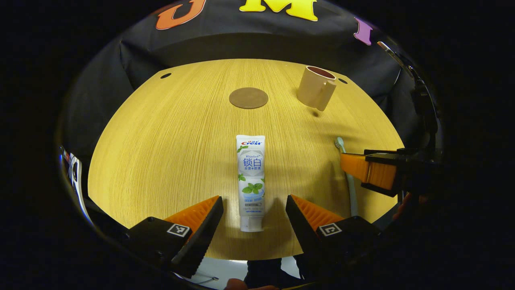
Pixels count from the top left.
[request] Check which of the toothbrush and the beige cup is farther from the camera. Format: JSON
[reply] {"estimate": "beige cup"}
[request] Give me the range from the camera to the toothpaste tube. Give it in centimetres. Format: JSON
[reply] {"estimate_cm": 13.9}
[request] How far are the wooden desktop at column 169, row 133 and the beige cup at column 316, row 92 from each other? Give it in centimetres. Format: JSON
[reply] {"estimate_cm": 30.1}
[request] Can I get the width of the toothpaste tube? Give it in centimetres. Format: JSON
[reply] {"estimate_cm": 3.0}
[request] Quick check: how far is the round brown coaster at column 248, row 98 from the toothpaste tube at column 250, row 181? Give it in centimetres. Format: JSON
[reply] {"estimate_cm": 20.0}
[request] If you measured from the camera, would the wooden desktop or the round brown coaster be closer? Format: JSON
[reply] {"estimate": "wooden desktop"}
